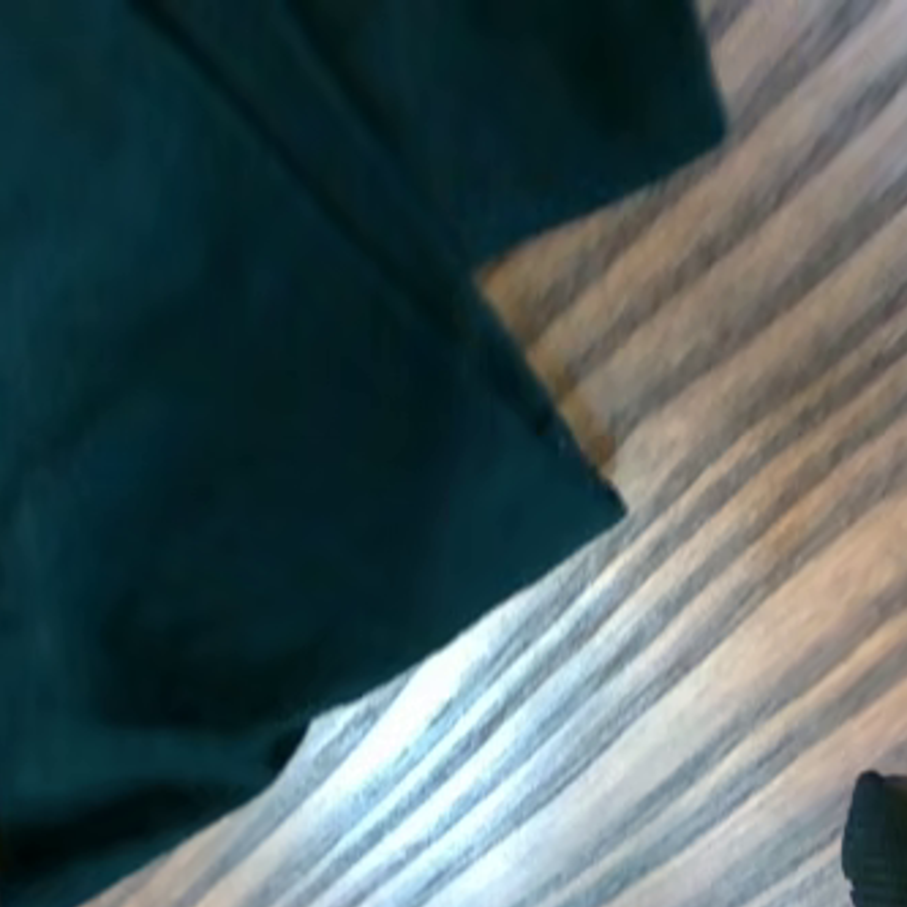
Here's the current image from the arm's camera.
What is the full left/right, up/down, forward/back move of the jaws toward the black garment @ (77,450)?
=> left: 0.044 m / up: 0.031 m / forward: 0.026 m
